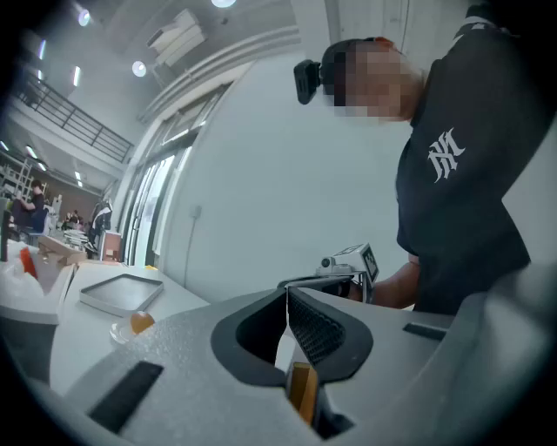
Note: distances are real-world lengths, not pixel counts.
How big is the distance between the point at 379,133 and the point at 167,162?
3184mm

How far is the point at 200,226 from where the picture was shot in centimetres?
84.1

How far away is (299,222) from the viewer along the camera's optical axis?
25.93 inches

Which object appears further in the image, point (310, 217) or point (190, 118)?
point (190, 118)

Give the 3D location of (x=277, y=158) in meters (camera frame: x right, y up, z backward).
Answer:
(-0.018, 0.411, -0.790)

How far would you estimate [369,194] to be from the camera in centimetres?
59.0

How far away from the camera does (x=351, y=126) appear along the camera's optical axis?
70.7 centimetres

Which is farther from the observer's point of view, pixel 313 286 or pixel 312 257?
pixel 312 257

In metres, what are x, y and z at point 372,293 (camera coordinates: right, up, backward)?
(0.148, -0.114, -0.170)

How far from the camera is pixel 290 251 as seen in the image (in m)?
0.64

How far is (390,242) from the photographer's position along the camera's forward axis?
51.4cm

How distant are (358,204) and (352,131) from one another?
0.52 m

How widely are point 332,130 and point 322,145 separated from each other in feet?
0.52

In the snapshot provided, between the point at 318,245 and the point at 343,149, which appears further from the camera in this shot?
the point at 343,149

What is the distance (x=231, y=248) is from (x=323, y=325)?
0.74 metres

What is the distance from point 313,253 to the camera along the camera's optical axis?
1.986 ft

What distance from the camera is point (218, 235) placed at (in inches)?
30.66

